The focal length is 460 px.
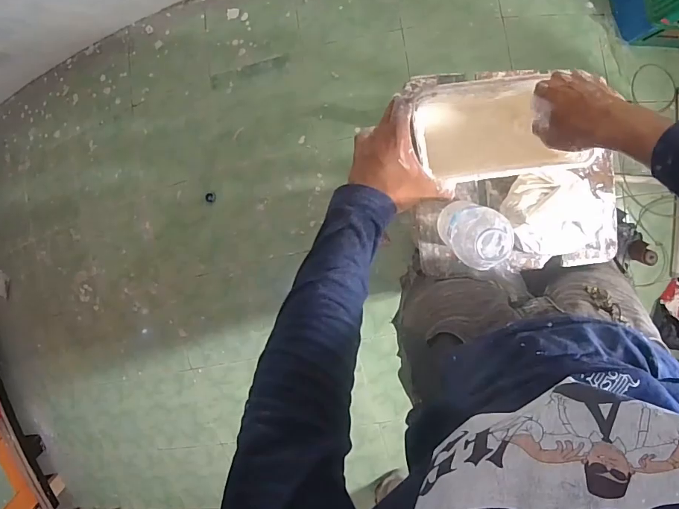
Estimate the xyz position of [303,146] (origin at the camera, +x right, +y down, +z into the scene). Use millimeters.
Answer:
(-116, -316, 1329)

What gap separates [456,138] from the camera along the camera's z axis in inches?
24.28

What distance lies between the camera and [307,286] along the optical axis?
1.394 ft

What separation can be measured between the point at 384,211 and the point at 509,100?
10.18 inches

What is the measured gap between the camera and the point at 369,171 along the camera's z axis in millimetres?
464

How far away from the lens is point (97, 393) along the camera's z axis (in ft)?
5.014

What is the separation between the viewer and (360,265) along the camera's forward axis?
437 millimetres

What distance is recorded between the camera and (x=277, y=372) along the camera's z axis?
376mm

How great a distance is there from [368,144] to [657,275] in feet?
4.021

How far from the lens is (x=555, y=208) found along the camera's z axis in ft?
1.808

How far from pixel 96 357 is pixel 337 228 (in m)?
1.456

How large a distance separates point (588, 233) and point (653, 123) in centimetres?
28.8

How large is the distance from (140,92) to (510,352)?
1.489m

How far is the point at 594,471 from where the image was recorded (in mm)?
204

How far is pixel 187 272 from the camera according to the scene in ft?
4.726

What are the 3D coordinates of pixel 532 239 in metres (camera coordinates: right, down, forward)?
(0.253, -0.023, 0.569)

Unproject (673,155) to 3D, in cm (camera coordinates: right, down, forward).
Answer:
(25.5, -8.7, 28.5)
